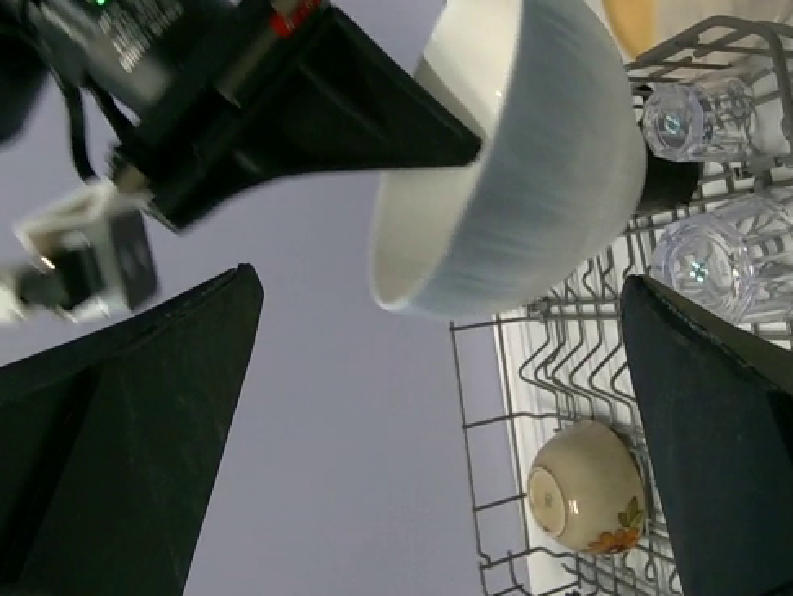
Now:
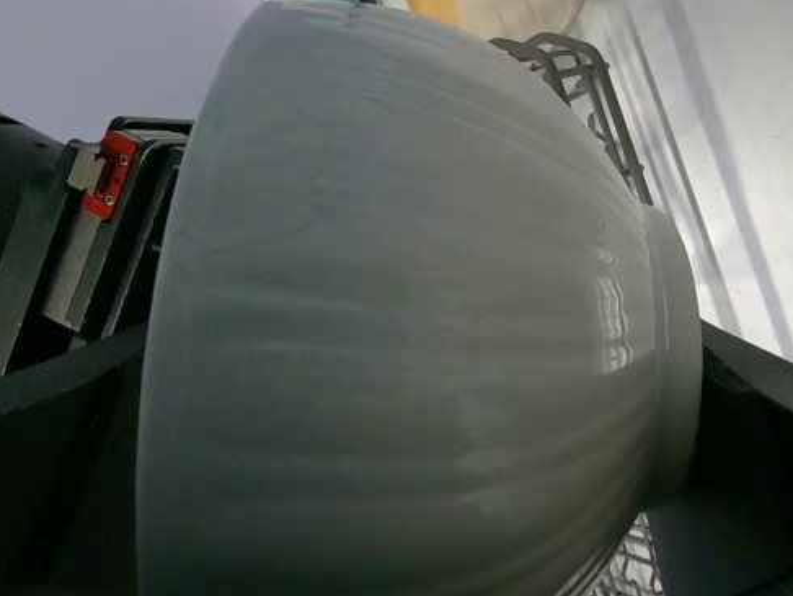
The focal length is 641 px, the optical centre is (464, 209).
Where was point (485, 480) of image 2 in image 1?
moved
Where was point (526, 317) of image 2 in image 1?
moved
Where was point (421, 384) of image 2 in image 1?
moved
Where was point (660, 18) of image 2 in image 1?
out of view
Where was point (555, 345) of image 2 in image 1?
moved
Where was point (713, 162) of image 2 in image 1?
out of view
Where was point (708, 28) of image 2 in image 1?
out of view
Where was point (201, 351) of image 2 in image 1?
on the gripper
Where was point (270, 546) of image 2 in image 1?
moved
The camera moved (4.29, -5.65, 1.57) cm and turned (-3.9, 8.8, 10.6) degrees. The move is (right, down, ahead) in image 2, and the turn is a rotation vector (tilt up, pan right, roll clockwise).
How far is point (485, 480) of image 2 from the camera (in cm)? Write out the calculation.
Match in image 1: it moved, so can't triangulate
Depth by eye ≈ 6.6 cm
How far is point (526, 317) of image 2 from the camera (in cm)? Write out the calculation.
Match in image 1: it moved, so can't triangulate
Depth by eye ≈ 7.2 cm
